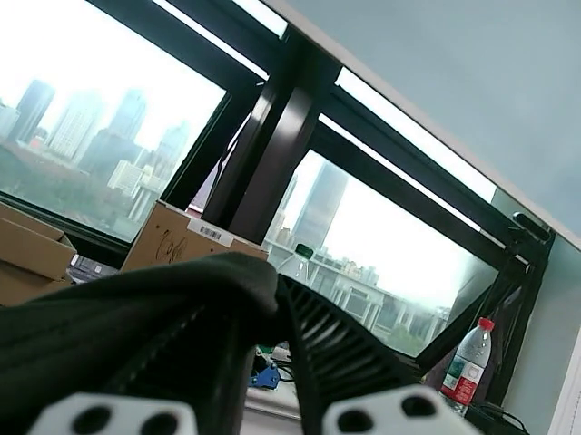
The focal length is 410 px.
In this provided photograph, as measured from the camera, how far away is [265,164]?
72.2 centimetres

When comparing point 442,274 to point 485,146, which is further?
point 442,274

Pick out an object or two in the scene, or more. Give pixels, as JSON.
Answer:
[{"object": "olive shirt", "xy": [119, 300]}]

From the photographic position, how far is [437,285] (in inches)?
43.42

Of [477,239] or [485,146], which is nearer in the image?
[485,146]

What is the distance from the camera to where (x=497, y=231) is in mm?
1072

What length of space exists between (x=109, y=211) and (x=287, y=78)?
0.415 m

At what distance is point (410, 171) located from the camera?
3.126 feet

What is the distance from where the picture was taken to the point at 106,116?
0.785m

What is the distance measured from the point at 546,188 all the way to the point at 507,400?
53.5cm

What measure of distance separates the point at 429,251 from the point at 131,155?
76.3 centimetres

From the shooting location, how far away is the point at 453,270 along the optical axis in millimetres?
1113

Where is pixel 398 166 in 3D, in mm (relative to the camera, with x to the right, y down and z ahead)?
(257, -105, 938)

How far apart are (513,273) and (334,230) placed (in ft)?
1.670

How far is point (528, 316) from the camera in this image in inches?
42.67

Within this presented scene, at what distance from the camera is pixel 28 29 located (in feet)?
2.400

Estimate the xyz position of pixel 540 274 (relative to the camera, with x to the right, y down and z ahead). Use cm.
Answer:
(68.1, 16.5, 110.9)
